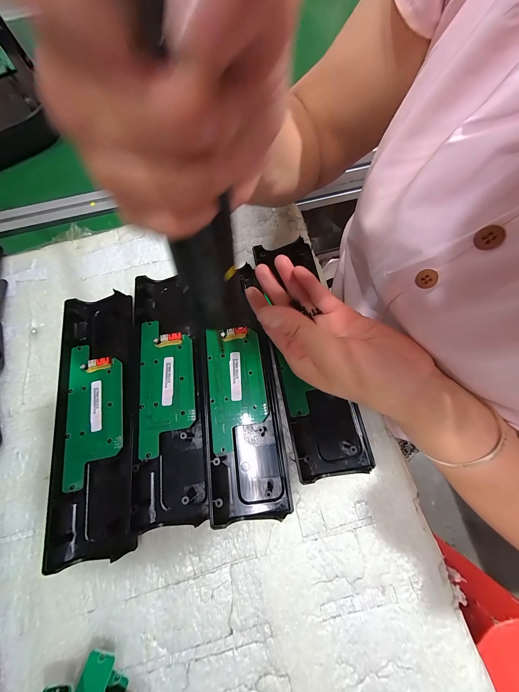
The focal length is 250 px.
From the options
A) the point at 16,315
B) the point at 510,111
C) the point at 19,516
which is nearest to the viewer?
the point at 510,111

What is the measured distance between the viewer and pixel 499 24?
0.106m

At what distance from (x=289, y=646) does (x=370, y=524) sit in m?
0.107

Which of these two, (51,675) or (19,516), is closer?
(51,675)

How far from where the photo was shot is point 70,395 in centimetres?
24.6

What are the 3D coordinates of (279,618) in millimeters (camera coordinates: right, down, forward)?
(16, 213, 191)

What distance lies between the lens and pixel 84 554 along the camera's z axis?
0.205 meters

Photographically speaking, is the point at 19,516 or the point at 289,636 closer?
the point at 289,636

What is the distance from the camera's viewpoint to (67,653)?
19.0 cm

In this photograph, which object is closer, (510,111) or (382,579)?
(510,111)

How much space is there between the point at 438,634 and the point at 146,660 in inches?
8.71

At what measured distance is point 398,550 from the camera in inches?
7.89

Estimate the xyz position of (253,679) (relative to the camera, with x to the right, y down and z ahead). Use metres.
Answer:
(-0.004, 0.246, 0.181)

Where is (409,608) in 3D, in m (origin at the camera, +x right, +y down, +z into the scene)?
(0.115, 0.202, 0.188)

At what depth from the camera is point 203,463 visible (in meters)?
0.225

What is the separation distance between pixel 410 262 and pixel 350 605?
25.9 cm

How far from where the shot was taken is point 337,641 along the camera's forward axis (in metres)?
0.185

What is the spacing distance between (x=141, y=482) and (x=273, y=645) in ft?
0.528

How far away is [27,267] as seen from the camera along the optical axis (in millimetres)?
313

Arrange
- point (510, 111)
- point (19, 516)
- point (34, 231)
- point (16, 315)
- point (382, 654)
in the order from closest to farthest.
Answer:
point (510, 111), point (382, 654), point (19, 516), point (16, 315), point (34, 231)

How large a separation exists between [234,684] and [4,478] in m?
0.262

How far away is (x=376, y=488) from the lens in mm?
216

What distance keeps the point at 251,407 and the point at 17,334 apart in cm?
28.6
